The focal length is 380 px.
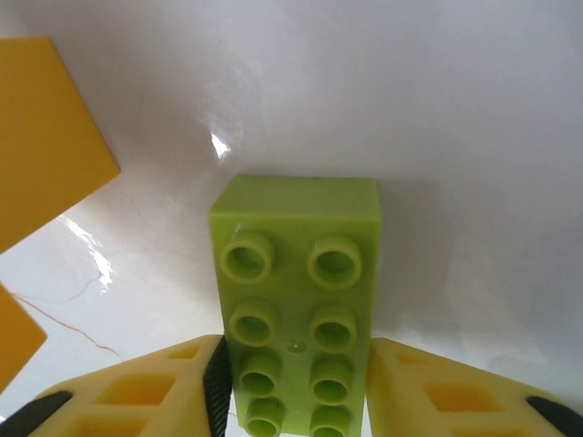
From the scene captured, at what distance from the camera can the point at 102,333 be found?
118 millimetres

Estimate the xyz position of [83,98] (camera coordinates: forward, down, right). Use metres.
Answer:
(0.083, -0.027, -0.046)

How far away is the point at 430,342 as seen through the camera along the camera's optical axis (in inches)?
3.97

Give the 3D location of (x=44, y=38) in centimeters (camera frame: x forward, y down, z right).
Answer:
(7.6, -3.6, -5.0)

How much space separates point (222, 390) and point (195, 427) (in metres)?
0.021

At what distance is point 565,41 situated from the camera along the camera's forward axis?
65 millimetres

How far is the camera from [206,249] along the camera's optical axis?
97mm

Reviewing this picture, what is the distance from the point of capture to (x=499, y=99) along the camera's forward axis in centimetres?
7.1

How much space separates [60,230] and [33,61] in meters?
0.046

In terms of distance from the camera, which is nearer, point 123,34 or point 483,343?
point 123,34

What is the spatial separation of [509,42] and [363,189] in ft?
0.120

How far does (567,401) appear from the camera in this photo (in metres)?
0.103

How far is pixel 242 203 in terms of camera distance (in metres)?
0.073

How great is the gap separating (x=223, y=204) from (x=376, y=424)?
60 mm

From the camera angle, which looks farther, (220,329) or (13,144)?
(220,329)

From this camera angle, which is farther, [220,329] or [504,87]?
[220,329]

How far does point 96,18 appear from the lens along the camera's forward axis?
7.5cm
